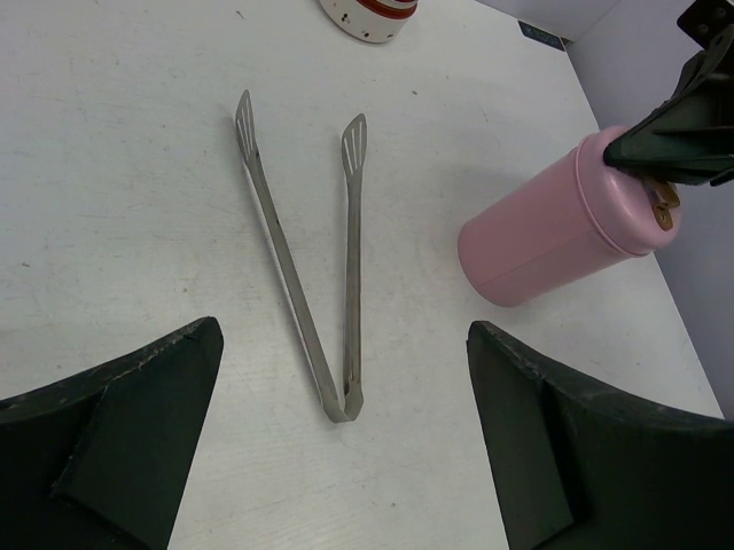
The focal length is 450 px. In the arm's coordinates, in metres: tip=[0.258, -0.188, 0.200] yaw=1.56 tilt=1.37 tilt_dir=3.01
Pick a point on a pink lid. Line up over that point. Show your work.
Pink lid: at (615, 197)
Going straight down, the gripper lands at: (209, 413)
Gap right in the picture: about 0.240 m
Gap up in the picture: about 0.156 m
Picture right, in the arm's axes = (cos(yaw), sin(yaw)) = (cos(1.56), sin(1.56)) = (0.011, 1.000)
Picture up, in the arm's axes = (-sin(yaw), cos(yaw)) = (-1.000, 0.011)
Move = gap right * picture right + gap up * picture up = 0.240 * (0.011, 1.000) + 0.156 * (-1.000, 0.011) = (-0.153, 0.242) m
Goal = tip + move = (0.258, -0.188) + (-0.153, 0.242) = (0.105, 0.054) m
Distance to move = sqrt((-0.153)^2 + 0.242^2) = 0.286 m
Lined up to begin with (within 0.02 m)? 0.286 >= 0.02, so no
